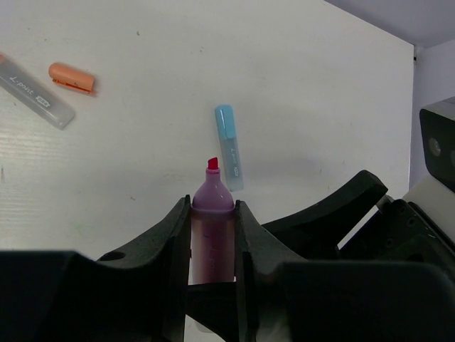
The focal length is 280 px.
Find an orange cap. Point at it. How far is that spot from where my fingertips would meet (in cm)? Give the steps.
Where the fingertips would meet: at (215, 206), depth ≈ 14.9 cm
Orange cap: at (67, 76), depth ≈ 27.5 cm
Forward = object depth - fingertip depth = 27.5 - 14.9 = 12.6 cm
Right of the fingertips ≈ -15.3 cm
Down from the fingertips ≈ -11.4 cm
Straight-line distance = sqrt(forward^2 + right^2 + down^2) = sqrt(12.6^2 + (-15.3)^2 + (-11.4)^2) = 22.9 cm
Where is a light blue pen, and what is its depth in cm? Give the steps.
Pixel: (223, 112)
Edges: (222, 104), (236, 190)
Span in the image = sqrt((236 - 222)^2 + (190 - 104)^2) = 87 px
Actual span ≈ 11.7 cm
Distance from the camera = focal length * actual span / span in the image = 280 * 11.7 / 87 = 37.7 cm
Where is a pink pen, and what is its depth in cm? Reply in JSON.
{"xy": [212, 213], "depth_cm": 13.8}
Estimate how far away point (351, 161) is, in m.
0.524
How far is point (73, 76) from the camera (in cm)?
27.7
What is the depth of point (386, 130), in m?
0.576
